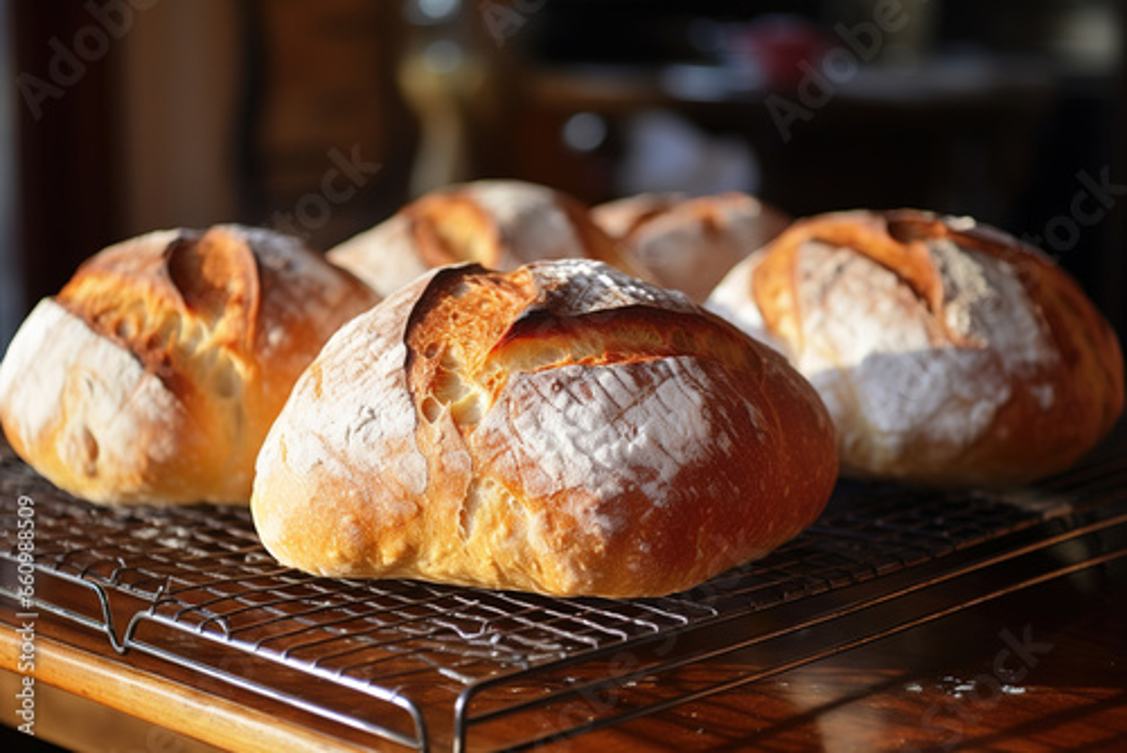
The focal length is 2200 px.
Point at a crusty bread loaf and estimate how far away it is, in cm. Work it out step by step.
Location: (542, 440)
Edge pixels: (262, 449), (830, 431)
Size in pixels = sqrt((830 - 262)^2 + (449 - 431)^2) = 568 px
Physical size: about 20.0 cm
Depth = focal length * physical size / size in pixels = 2200 * 20.0 / 568 = 77.5 cm
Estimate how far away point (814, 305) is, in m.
0.961
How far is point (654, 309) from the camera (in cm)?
80.8
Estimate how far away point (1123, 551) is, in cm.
86.7
